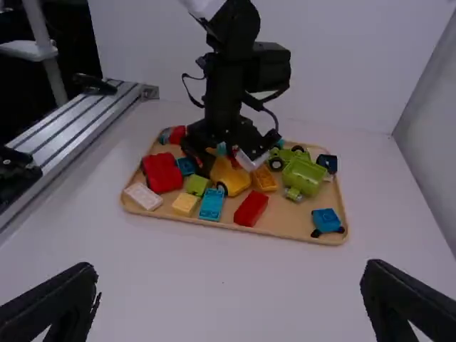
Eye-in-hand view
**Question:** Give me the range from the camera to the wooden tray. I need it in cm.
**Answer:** 45.7

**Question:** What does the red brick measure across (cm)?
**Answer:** 3.5

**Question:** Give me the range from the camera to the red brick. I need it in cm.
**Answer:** 44.6

